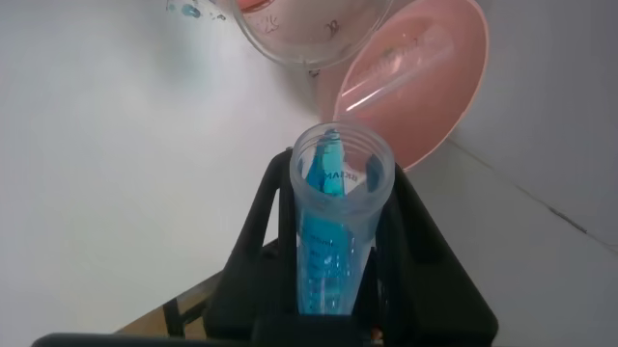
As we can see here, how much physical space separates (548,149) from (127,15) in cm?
38.1

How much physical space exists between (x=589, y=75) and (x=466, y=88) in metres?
0.090

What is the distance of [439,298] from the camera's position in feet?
0.225

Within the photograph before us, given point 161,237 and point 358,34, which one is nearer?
point 358,34

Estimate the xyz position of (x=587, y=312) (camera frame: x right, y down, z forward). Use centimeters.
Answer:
(28.9, 14.0, 31.9)

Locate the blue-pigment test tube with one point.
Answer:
(332, 226)

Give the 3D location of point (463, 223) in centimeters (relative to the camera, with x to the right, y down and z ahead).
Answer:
(21.1, 6.2, 42.1)

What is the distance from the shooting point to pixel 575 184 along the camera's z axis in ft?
1.009

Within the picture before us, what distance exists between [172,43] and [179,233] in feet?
0.585

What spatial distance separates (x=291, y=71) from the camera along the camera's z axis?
0.261 metres

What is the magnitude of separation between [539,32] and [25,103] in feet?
1.267

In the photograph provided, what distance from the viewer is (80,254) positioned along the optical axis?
0.874 feet

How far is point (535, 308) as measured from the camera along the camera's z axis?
348mm

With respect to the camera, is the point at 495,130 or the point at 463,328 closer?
the point at 463,328

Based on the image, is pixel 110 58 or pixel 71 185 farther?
pixel 71 185

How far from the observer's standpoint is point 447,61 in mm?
273

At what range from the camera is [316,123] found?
0.307 m

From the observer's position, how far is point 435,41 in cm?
26.2
